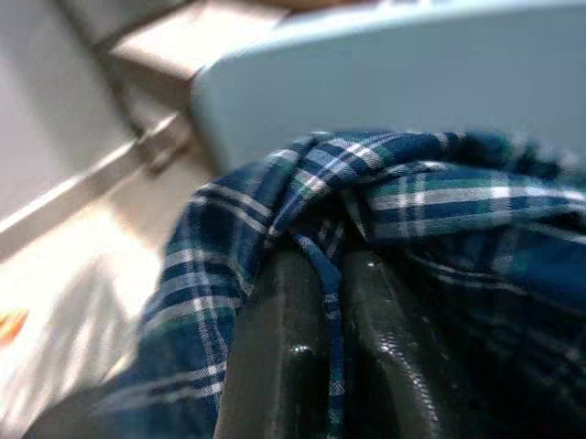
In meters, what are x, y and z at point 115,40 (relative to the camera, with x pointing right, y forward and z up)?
(-0.400, 0.813, 0.394)

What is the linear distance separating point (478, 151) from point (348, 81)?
197mm

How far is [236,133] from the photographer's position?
0.940ft

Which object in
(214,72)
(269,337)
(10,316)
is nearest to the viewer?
(269,337)

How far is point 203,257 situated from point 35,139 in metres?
1.03

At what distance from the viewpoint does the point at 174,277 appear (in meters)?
0.10

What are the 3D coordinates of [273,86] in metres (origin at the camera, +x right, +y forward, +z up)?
(-0.018, 0.266, 0.096)

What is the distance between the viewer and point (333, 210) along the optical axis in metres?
0.09

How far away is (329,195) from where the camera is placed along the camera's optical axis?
8.5 cm

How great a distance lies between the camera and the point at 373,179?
0.273 feet

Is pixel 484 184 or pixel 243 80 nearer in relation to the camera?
pixel 484 184

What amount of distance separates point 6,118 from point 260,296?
104.4 centimetres

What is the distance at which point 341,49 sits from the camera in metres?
0.26

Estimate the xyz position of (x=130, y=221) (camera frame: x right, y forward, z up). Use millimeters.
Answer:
(-452, 1003, -4)

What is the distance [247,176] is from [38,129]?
1.03m

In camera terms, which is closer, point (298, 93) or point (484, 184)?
point (484, 184)

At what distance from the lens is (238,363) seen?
0.06 m

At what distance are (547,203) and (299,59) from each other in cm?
21.9

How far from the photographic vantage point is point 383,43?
0.26 m

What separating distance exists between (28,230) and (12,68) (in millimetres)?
394

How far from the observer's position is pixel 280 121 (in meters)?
0.28

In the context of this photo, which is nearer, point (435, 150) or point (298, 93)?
point (435, 150)

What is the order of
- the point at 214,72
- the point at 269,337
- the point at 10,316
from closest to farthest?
1. the point at 269,337
2. the point at 214,72
3. the point at 10,316
